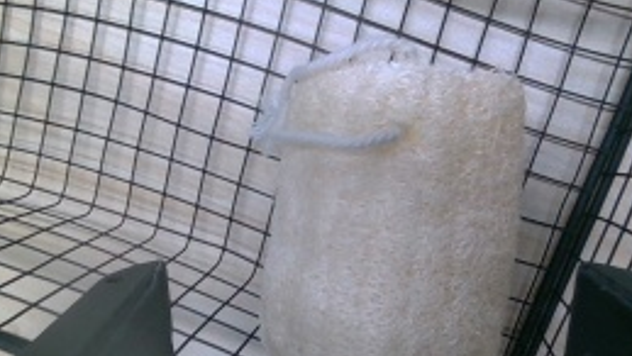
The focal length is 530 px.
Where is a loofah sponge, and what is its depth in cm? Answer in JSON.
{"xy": [391, 130], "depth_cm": 11.1}
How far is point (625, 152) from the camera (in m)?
0.159
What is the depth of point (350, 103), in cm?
11.3
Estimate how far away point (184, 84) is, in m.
0.182
